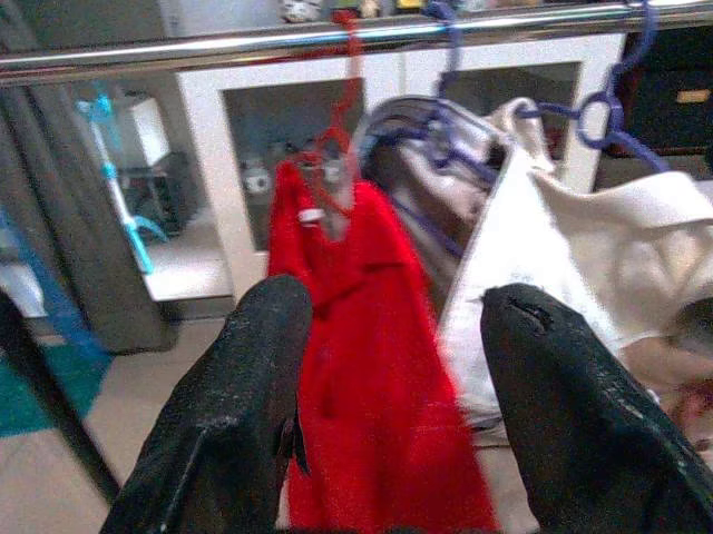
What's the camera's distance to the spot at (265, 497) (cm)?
It's about 6.8 centimetres away.
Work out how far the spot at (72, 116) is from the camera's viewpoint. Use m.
Depth: 0.982 metres.
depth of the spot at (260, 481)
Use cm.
That's 6.6 centimetres.
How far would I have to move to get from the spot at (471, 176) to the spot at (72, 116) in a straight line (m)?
Around 1.007 metres.
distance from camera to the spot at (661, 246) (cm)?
Maybe 29.9 centimetres.
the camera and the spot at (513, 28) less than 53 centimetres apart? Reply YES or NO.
YES
